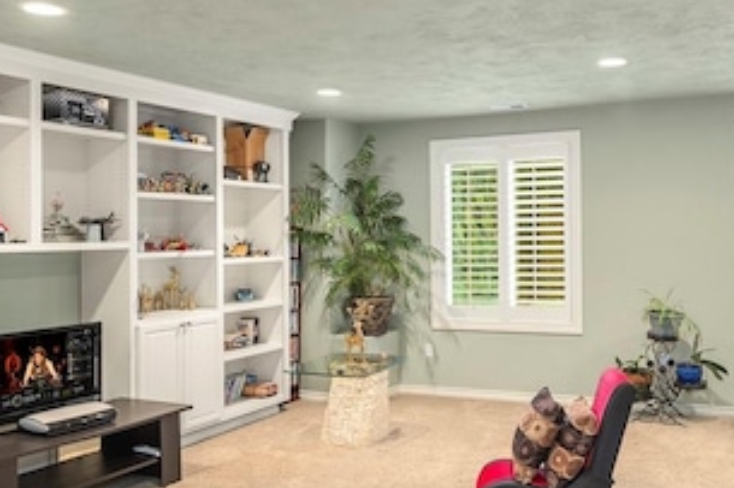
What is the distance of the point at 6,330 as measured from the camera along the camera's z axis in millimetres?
5204

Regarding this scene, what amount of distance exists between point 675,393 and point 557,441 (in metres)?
2.82

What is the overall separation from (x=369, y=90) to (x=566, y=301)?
95.2 inches

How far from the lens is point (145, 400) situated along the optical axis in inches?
218

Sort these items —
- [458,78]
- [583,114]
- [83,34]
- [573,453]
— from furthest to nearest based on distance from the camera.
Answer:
1. [583,114]
2. [458,78]
3. [83,34]
4. [573,453]

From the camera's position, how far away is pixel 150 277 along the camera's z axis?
641 cm

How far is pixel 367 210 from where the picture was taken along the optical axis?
7433 mm

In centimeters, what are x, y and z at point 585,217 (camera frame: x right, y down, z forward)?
(183, -22, 684)

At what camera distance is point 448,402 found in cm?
712

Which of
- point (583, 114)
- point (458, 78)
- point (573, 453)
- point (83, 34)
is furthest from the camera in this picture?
point (583, 114)

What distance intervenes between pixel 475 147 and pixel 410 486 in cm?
351

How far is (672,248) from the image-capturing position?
21.2 feet

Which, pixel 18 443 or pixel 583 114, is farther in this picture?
pixel 583 114

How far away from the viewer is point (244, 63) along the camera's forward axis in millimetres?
5260

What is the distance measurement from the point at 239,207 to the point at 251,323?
3.25 ft

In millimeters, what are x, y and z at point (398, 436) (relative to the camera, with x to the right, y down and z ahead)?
(233, 1384, 5930)

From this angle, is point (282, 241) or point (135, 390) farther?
point (282, 241)

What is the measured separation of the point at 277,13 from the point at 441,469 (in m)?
2.75

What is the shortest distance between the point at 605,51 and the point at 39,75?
326cm

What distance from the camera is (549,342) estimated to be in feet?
22.9

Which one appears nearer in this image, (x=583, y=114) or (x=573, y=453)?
(x=573, y=453)

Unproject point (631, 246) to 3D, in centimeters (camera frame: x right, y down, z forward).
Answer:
(217, 2, 665)

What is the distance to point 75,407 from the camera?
4774 mm
